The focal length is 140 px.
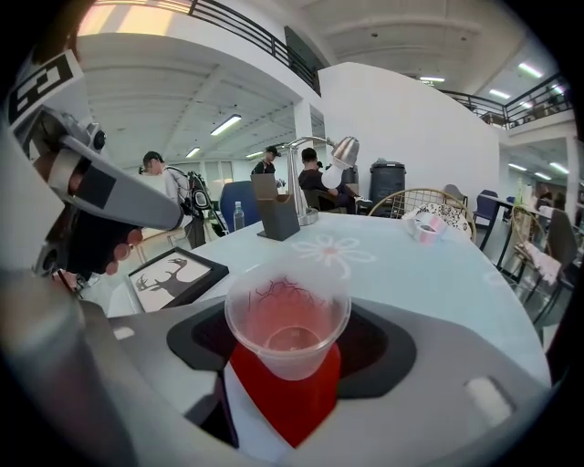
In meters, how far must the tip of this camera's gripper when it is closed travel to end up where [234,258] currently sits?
0.185

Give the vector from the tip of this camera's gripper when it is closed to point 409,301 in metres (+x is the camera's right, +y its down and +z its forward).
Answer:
(0.145, 0.029, 0.013)

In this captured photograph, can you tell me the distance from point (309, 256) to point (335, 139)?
125.29 inches

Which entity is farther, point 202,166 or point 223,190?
point 202,166

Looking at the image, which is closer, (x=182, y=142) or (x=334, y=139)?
(x=334, y=139)

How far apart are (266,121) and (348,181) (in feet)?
8.653

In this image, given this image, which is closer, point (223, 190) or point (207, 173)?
point (223, 190)

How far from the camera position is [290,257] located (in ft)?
0.810

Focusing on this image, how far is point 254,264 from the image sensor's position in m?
0.236

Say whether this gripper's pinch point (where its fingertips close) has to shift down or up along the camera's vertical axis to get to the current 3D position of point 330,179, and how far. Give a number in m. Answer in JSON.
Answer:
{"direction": "up", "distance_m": 0.176}

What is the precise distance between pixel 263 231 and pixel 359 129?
305.5 centimetres

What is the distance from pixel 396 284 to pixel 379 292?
0.032 metres

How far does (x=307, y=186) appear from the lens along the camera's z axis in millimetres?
1623

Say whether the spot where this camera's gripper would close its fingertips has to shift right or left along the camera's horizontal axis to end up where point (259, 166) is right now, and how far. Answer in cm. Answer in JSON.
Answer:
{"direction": "left", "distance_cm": 48.7}

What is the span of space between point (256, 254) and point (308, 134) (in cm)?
267.2

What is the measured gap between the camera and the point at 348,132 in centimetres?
234.9

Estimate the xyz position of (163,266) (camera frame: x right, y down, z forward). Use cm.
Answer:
(-25.5, 7.4, 21.6)

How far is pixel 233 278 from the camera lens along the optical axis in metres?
0.202

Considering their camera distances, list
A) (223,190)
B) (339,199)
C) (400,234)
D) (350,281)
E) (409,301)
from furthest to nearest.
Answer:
(339,199)
(223,190)
(400,234)
(350,281)
(409,301)

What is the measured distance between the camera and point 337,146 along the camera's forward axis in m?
0.274

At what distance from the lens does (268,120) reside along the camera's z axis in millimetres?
2929

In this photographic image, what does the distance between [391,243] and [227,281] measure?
1.019 feet

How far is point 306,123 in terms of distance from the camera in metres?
2.154

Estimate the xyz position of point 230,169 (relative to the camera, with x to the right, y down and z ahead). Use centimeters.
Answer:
(-234.1, -240.1, 490.0)

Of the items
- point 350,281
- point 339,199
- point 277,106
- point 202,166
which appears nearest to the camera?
point 350,281

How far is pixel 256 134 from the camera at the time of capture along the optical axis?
3831 mm

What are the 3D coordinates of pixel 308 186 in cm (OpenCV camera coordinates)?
(22.5, -53.2, 161.7)
